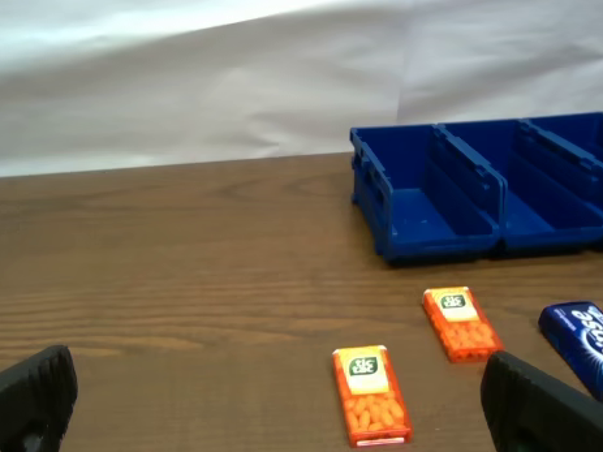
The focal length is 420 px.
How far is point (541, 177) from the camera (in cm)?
44.4
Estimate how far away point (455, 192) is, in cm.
42.5
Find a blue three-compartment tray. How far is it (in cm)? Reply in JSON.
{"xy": [563, 181], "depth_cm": 41.4}
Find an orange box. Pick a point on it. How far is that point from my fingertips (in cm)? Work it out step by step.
Where the fingertips would meet: pixel (270, 376), depth ≈ 9.6 cm
Orange box: pixel (378, 422), depth ≈ 25.5 cm
Forward = object depth − fingertip depth = 25.5 − 9.6 = 15.9 cm
Right of the fingertips ≈ 6.6 cm
Down from the fingertips ≈ 8.7 cm
Straight-line distance = √(forward² + right² + down²) = √(15.9² + 6.6² + 8.7²) = 19.3 cm
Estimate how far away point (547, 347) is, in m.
0.31
